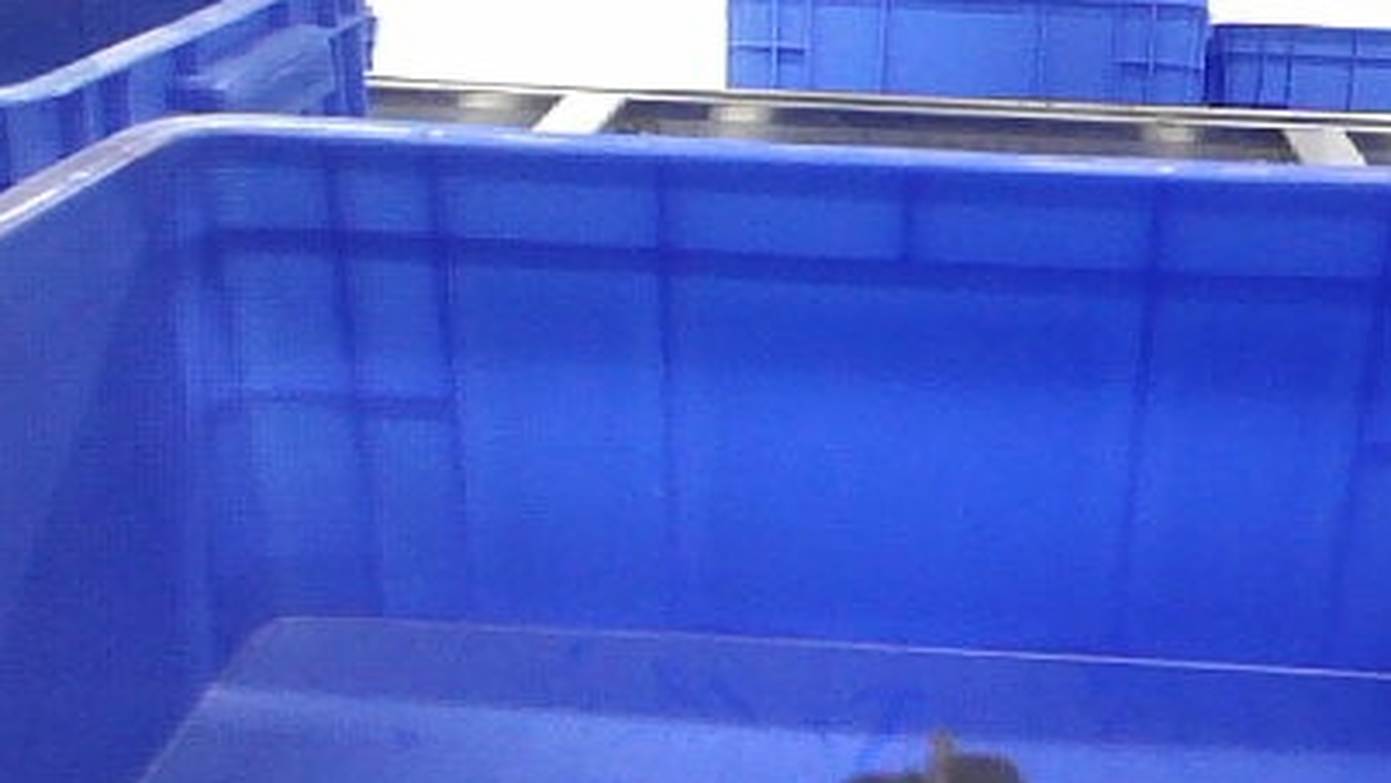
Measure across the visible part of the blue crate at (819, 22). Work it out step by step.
Actual size ≈ 41.8 cm
Edge pixels: (730, 19), (1203, 38)
Apparent size = √((1203 − 730)² + (38 − 19)²) = 473 px
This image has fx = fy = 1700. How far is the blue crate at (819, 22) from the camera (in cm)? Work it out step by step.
Depth = focal length × actual size ÷ apparent size = 1700 × 41.8 ÷ 473 = 150.2 cm
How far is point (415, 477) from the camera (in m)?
0.517
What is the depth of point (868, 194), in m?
0.474
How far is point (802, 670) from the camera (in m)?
0.522
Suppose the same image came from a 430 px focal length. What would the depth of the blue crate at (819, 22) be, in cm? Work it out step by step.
Depth = focal length × actual size ÷ apparent size = 430 × 41.8 ÷ 473 = 38.0 cm
